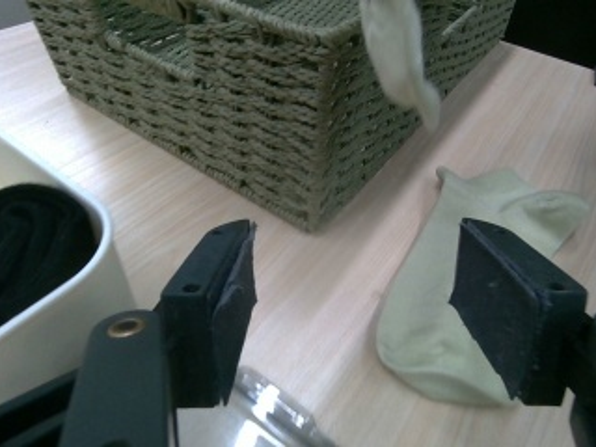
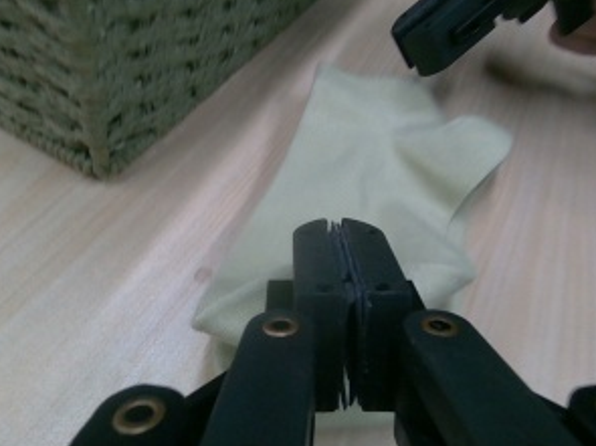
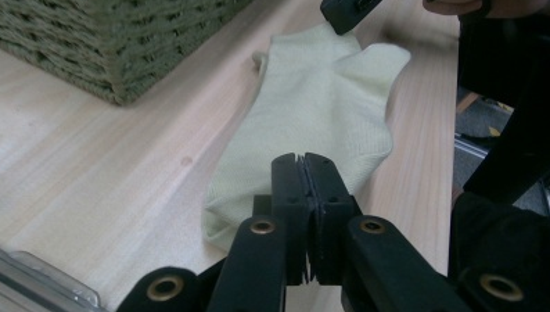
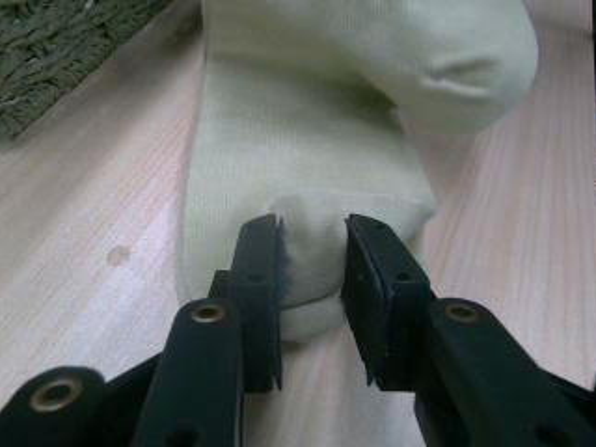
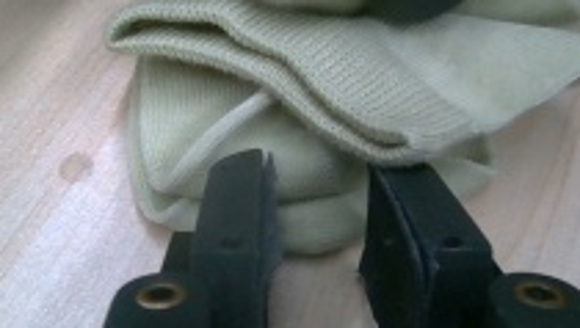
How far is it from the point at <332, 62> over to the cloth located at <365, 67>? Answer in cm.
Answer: 0.5 cm
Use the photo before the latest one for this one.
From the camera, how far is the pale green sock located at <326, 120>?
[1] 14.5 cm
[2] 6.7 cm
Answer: 1
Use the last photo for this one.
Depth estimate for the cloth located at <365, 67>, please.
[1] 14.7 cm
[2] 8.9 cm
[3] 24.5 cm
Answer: 2
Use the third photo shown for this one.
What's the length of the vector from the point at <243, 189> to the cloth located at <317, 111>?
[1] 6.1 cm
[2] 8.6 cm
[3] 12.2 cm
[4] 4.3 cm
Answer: 1
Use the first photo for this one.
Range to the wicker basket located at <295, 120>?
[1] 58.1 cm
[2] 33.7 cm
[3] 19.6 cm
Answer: 3
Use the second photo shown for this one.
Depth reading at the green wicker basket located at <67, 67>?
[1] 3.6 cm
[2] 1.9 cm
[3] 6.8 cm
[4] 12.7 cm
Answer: 4
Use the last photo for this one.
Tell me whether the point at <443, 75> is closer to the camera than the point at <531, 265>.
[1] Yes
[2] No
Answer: 1
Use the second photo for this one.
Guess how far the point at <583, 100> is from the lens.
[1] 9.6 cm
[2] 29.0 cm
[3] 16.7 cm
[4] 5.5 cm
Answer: 2
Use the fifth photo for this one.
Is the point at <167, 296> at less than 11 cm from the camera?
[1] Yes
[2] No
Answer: 1
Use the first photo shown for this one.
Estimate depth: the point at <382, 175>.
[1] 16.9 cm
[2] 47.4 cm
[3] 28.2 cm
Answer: 3
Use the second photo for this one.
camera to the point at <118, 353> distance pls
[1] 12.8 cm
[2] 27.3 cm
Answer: 1
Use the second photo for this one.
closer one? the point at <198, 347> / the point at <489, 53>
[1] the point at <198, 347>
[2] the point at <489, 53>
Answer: 1
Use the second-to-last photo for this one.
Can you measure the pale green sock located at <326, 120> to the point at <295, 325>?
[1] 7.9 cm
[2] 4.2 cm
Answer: 1
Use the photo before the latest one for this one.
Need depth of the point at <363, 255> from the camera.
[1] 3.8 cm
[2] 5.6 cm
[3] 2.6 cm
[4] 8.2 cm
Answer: 4
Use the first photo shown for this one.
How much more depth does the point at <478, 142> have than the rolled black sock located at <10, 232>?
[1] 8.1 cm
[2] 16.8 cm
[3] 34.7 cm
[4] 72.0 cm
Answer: 2
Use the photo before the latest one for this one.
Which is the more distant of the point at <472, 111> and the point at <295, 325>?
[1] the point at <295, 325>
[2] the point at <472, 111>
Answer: 2
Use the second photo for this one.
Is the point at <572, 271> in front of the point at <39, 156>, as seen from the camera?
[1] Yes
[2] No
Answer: 2
